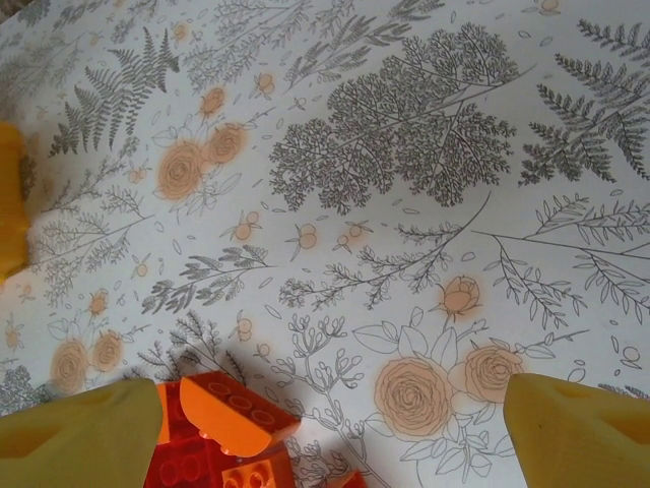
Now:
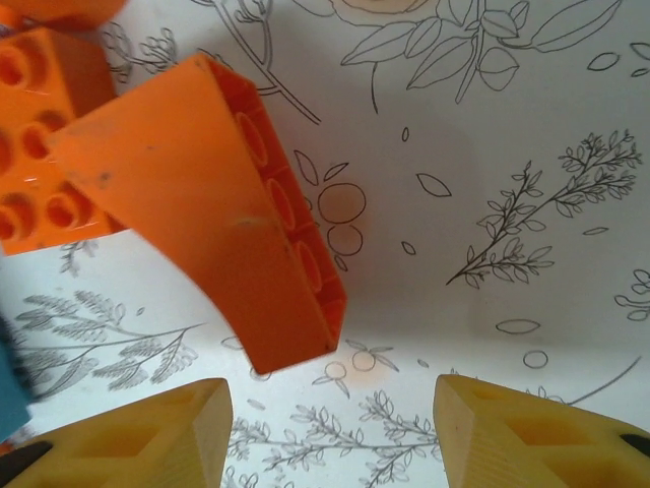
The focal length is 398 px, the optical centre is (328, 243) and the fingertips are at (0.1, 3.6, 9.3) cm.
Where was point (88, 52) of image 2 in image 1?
[281, 456]
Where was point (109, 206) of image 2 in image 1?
out of view
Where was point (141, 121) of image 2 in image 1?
out of view
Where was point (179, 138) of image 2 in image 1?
out of view
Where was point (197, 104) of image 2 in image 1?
out of view
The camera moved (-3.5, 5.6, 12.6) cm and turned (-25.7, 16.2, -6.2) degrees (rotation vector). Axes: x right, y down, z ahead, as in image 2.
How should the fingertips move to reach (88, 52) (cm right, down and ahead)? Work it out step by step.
In image 1: (281, 456)
Lens distortion: small
Without the rotation = (281, 456) rotated by (25.7, -16.2, 6.2) degrees = (159, 255)
Shift in y = 255 - 52 = 203 px
Pixels from centre = 255 - 243 = 12 px
Depth = (focal length · move down - pixels from centre · move ahead) / shift = (398 · 5.6 - 12 · 12.6) / 203 = (2228.8 - 151.2) / 203 = 2077.6 / 203 = 10.2 cm
Right of the camera = (x - centre x) · depth / focal length = (88 - 328) · 10.2 / 398 = -6.2 cm
Down from the camera = (y - centre y) · depth / focal length = (52 - 243) · 10.2 / 398 = -4.9 cm
From the fingertips = (right, down, depth) - fingertips = (-6.2, -4.9, 10.2) - (0.1, 3.6, 9.3) = (-6.3, -8.5, 0.9) cm
If I closed now, would that point be between the fingertips? no
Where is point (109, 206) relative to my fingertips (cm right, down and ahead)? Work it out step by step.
In image 1: out of view, so can't triangulate
Estimated depth ≈ 8.1 cm
Right of the camera = (x - centre x) · depth / focal length = (109 - 328) · 8.1 / 398 = -4.5 cm
Down from the camera = (y - centre y) · depth / focal length = (206 - 243) · 8.1 / 398 = -0.8 cm
From the fingertips = (right, down, depth) - fingertips = (-4.5, -0.8, 8.1) - (0.1, 3.6, 9.3) = (-4.6, -4.4, -1.2) cm
If I closed now, would that point be between the fingertips? no
